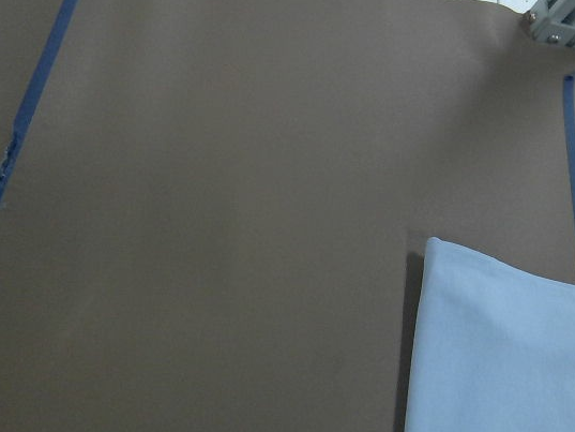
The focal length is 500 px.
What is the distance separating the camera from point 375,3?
410 millimetres

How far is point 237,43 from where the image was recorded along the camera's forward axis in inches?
14.73

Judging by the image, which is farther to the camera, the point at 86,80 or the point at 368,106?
the point at 368,106

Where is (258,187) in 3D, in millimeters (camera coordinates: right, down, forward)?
(-19, -20, 335)

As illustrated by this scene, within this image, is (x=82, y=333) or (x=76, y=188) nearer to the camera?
(x=82, y=333)

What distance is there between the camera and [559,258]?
354mm

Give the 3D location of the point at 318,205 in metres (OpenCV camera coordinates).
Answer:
(0.021, -0.007, 0.338)

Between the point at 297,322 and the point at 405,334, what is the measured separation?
0.229 feet

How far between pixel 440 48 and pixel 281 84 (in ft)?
0.462

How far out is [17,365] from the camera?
275 millimetres

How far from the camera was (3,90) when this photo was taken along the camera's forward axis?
330 millimetres

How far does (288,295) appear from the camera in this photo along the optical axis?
31.3 cm

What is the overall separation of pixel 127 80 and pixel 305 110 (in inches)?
5.01

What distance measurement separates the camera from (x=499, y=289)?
0.336 m

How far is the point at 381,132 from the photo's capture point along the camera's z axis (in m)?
0.367

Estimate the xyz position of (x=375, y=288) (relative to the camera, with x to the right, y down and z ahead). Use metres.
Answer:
(0.057, 0.047, 0.324)

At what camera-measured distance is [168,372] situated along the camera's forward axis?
286mm

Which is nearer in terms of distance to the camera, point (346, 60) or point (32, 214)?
point (32, 214)

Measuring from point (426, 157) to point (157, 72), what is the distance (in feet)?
0.669

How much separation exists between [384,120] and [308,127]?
59mm

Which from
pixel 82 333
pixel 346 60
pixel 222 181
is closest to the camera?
pixel 82 333

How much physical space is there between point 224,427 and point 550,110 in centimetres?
34.2

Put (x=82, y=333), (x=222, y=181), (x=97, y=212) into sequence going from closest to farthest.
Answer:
(x=82, y=333) < (x=97, y=212) < (x=222, y=181)
